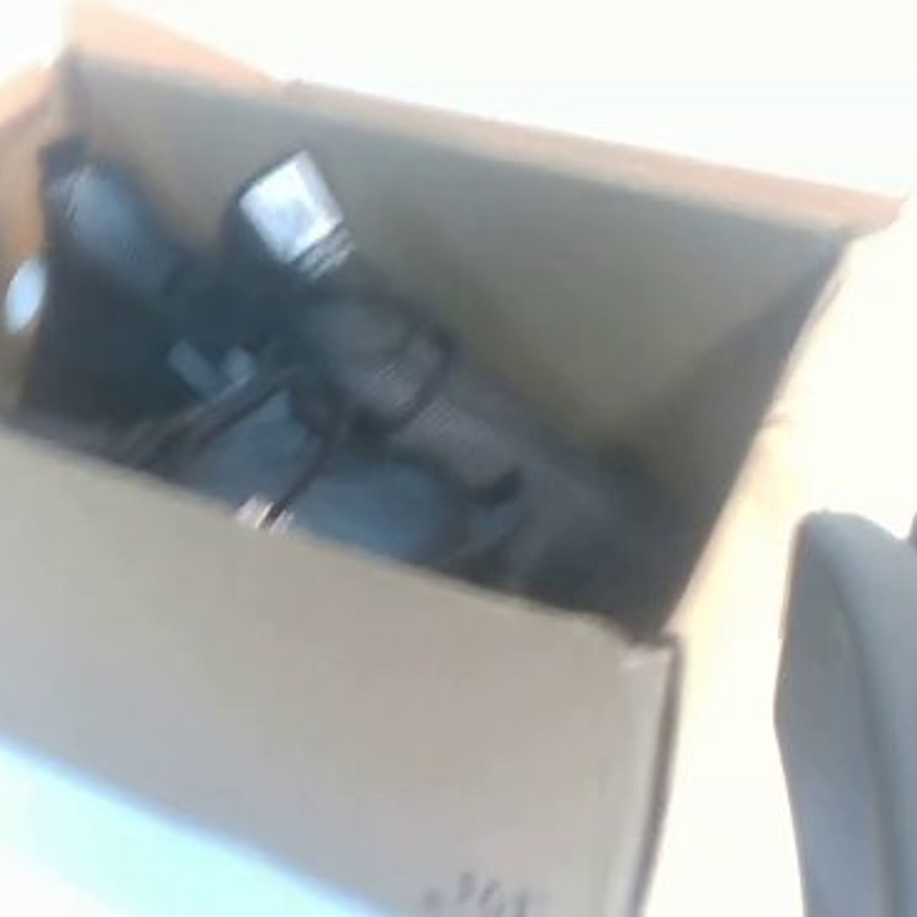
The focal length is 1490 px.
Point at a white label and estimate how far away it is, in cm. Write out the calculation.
Pixel: (289, 207)
Edge pixels: (269, 172), (315, 245)
Apparent span = √((315 - 269)² + (245 - 172)²) = 86 px
Actual span ≈ 3.0 cm
Distance from the camera = focal length · actual span / apparent span = 1490 · 3.0 / 86 = 52.0 cm
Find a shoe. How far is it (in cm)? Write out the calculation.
Pixel: (580, 555)
Edge pixels: (232, 204), (645, 602)
Apparent span = √((645 - 232)² + (602 - 204)²) = 574 px
Actual span ≈ 19.0 cm
Distance from the camera = focal length · actual span / apparent span = 1490 · 19.0 / 574 = 49.3 cm
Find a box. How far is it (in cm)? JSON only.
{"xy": [438, 744], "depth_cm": 39.0}
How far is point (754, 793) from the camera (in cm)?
44.6
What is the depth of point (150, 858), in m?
0.405
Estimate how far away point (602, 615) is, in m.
0.477
